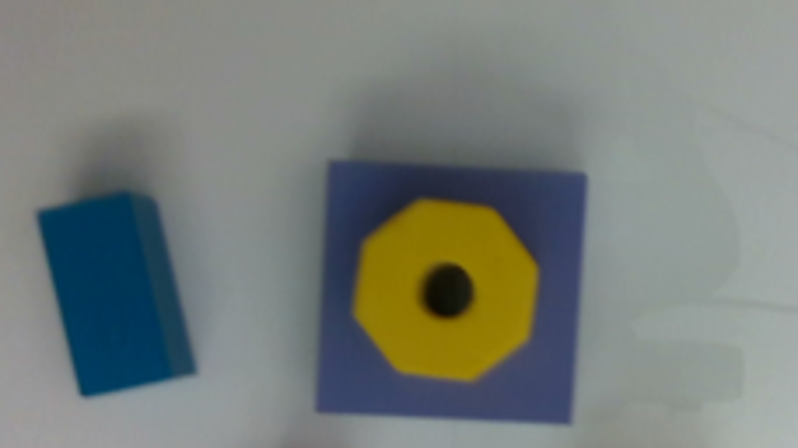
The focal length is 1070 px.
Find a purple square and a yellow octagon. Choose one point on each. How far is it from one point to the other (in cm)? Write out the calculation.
Purple square: pixel (540, 204), depth ≈ 33.0 cm
Yellow octagon: pixel (442, 246), depth ≈ 30.2 cm
Difference in the image plane ≈ 3.2 cm
Depth difference = 33.0 - 30.2 = 2.8 cm
Distance = √(difference in the image plane² + depth difference²) = √(3.2² + 2.8²) = 4.3 cm
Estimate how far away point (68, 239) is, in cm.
33.6
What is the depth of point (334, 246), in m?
0.332
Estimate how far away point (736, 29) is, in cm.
35.7
